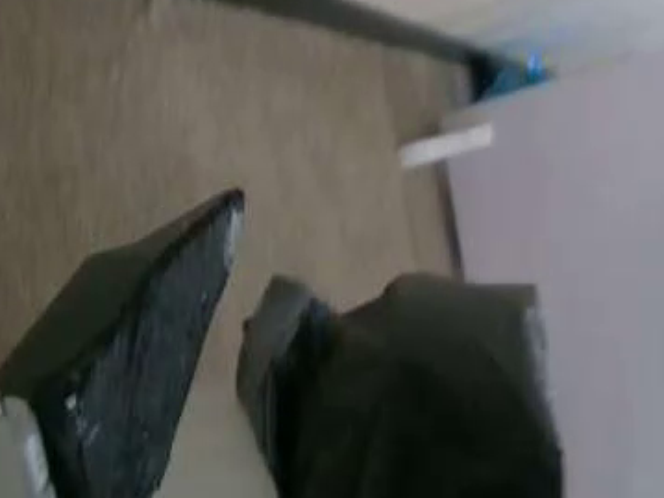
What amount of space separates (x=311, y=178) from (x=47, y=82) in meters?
0.304

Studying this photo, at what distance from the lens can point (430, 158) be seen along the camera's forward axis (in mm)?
919

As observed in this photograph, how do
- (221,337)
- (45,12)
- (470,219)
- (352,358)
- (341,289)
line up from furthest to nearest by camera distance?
(470,219)
(341,289)
(221,337)
(45,12)
(352,358)

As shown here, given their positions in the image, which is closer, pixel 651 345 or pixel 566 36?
pixel 651 345

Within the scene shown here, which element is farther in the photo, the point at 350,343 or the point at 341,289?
the point at 341,289

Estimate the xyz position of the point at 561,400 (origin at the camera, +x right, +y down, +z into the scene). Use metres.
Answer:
(0.371, 0.186, 0.927)

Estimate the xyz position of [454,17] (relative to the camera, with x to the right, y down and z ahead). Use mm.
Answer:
(185, -265, 878)

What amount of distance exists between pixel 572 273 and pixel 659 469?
260mm

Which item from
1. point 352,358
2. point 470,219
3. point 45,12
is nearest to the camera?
point 352,358

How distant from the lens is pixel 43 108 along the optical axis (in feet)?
1.382

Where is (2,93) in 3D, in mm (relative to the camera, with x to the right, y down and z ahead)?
(-202, -73, 399)

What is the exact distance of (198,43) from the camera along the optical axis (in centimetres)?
54.6

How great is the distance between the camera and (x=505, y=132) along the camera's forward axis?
0.925m

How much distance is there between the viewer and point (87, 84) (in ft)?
1.477

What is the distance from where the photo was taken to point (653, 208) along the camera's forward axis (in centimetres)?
81.1

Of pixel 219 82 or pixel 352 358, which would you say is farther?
pixel 219 82

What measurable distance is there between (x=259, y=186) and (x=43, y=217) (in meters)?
0.220

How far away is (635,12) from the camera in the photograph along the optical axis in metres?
1.132

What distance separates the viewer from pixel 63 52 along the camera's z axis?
436 mm

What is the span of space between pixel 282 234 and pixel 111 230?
0.197 meters

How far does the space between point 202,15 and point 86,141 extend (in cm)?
15.7

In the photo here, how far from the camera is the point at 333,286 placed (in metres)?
0.683

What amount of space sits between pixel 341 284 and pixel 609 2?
0.693 m
